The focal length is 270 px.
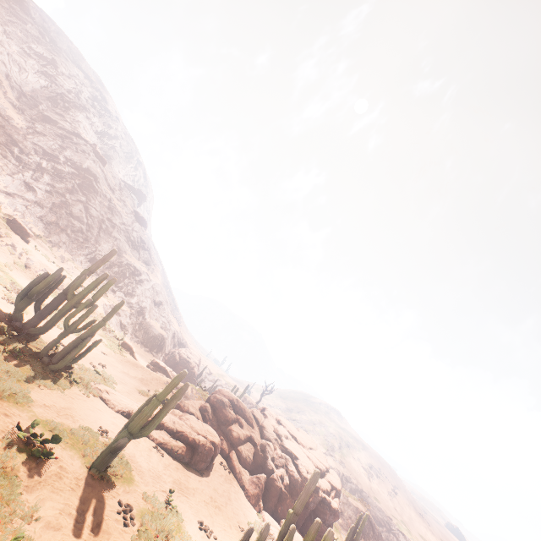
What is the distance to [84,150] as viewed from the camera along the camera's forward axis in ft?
170

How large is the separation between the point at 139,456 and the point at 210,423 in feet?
30.5

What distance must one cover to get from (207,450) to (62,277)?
11.9m

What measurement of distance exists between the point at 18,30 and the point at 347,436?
4621 inches

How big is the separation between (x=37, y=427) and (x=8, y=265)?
19.0 metres

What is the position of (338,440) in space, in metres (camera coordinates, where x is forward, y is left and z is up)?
(65.62, -16.51, -41.32)

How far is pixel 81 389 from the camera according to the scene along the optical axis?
12070 mm

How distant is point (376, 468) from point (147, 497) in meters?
75.5

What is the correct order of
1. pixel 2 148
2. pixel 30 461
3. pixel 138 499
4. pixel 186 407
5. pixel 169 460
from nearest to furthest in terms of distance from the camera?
pixel 30 461 < pixel 138 499 < pixel 169 460 < pixel 186 407 < pixel 2 148

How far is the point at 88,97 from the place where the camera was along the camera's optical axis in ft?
219

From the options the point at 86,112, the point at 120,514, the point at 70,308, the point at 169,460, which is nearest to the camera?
the point at 120,514

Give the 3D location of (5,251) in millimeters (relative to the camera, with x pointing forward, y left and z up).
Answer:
(21328, 20895, 1500)

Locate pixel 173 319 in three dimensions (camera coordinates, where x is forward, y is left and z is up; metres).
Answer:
(58.88, 21.07, -10.76)

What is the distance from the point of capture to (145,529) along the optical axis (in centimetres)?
732

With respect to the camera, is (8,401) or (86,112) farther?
(86,112)

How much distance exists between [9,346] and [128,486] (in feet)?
24.0

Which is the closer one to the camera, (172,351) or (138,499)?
(138,499)

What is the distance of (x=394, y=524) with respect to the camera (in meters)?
47.8

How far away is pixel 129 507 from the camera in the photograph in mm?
7586

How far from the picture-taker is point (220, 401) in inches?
808

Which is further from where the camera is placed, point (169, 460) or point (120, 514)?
point (169, 460)

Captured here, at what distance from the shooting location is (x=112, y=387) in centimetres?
1516

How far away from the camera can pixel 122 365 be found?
21.0 metres
